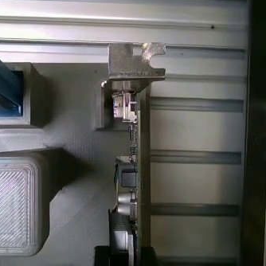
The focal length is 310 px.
**Question:** Tell me the distance between the camera and the grey holder at (69, 116).
**Answer:** 0.226m.

**Question:** depth of point (226, 61)
**Answer:** 0.249m.

**Question:** Between point (44, 257) and the grey holder at (69, 116), how far is it?
**Answer:** 0.104m.

**Question:** Need depth of point (185, 52) from the camera.
**Answer:** 0.245m.

**Question:** What's the range from the camera to point (44, 257)?
**Answer:** 0.219m.

**Question:** From where this photo was taken, how far away is point (141, 32)?
**Answer:** 0.241m.

**Question:** How far back from the lens is point (233, 93)?
**Answer:** 0.248m.

**Question:** Give me the range from the camera to point (184, 52).
**Answer:** 0.245m.

